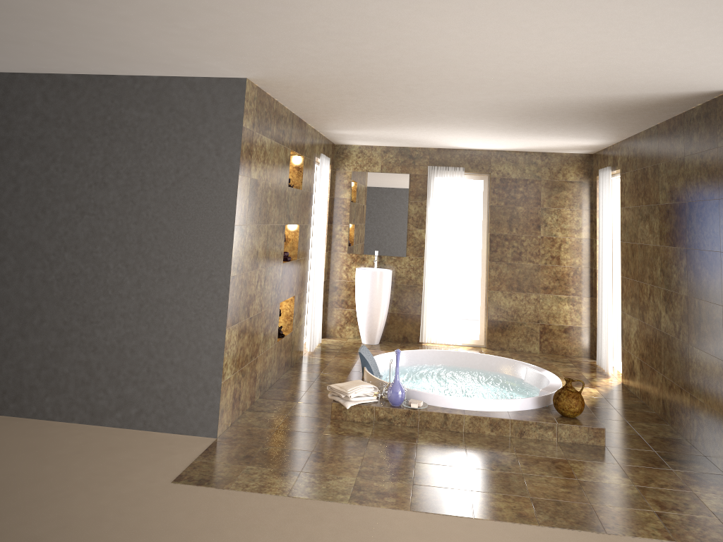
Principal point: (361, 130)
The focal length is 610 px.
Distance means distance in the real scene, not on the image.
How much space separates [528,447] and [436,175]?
4043mm

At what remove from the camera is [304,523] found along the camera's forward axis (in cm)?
305

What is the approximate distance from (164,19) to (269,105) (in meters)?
1.93

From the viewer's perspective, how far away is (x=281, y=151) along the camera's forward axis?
5.51 metres

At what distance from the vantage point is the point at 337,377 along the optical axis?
230 inches

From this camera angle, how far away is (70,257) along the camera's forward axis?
445 centimetres

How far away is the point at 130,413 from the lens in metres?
4.22

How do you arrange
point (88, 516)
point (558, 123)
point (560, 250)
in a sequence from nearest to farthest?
1. point (88, 516)
2. point (558, 123)
3. point (560, 250)

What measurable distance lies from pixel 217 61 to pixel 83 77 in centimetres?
133

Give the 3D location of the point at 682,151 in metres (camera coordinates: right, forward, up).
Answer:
(2.56, 4.87, -0.17)

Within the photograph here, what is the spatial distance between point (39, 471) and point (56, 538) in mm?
815

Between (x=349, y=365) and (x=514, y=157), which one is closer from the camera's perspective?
(x=349, y=365)

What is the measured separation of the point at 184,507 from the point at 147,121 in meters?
2.53

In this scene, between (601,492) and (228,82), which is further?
(228,82)

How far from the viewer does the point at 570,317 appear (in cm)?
753

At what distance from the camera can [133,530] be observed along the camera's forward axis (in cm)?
290

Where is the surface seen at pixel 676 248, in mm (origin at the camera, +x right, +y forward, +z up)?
(2544, 4934, -955)

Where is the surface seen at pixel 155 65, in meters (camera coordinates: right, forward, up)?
(-1.43, 4.24, 0.46)

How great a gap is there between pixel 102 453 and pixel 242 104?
94.9 inches

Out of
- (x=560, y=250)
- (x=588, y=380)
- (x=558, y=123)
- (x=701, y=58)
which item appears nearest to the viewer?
(x=701, y=58)

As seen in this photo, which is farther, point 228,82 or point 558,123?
point 558,123

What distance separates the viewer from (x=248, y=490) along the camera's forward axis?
133 inches

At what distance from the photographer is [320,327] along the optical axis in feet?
24.0
